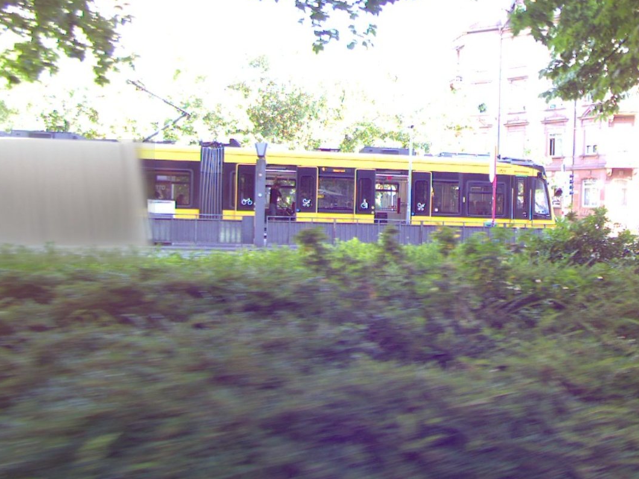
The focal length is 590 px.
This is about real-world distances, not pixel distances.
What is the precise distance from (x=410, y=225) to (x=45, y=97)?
2701cm

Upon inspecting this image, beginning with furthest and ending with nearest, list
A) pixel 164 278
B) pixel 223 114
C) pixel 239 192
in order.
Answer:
pixel 223 114 → pixel 239 192 → pixel 164 278

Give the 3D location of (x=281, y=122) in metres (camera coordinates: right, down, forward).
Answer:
(-2.30, -6.99, 37.13)

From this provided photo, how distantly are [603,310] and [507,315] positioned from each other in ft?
3.77

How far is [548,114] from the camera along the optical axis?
4437 centimetres

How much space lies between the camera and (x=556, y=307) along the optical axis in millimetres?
4884

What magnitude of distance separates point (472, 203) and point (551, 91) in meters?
12.0

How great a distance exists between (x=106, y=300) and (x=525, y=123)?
46.2 metres

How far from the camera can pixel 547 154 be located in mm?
40908

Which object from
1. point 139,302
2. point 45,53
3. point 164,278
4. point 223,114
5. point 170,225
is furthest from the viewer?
point 223,114

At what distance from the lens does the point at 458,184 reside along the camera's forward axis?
2145cm

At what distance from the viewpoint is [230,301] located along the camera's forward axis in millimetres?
4820

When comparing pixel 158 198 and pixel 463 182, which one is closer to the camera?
pixel 158 198

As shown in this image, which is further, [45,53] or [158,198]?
[158,198]

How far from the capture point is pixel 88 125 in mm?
37806

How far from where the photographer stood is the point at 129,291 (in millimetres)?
4472

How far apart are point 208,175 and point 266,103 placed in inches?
647

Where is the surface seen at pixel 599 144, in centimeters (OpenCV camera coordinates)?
(2020, -658, 4075)

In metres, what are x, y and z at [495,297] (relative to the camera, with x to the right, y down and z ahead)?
(1.45, 0.46, 4.78)

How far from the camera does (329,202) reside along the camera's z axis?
836 inches

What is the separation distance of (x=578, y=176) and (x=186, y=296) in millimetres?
43303

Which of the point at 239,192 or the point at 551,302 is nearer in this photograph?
the point at 551,302

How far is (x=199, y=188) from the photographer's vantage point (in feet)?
68.7
